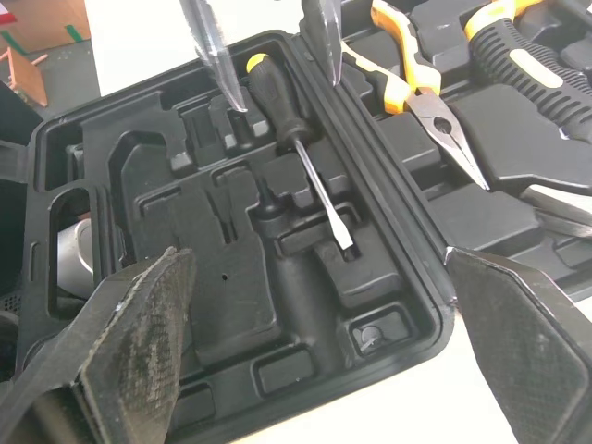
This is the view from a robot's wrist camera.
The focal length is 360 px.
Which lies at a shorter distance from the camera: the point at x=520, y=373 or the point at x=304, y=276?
the point at x=520, y=373

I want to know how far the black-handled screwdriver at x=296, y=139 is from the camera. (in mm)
201 mm

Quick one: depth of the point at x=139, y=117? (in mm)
239 mm

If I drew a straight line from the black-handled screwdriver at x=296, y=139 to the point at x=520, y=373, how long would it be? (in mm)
158 mm

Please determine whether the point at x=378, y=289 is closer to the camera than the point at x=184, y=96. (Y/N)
Y

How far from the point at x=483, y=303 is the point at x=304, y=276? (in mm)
97 mm

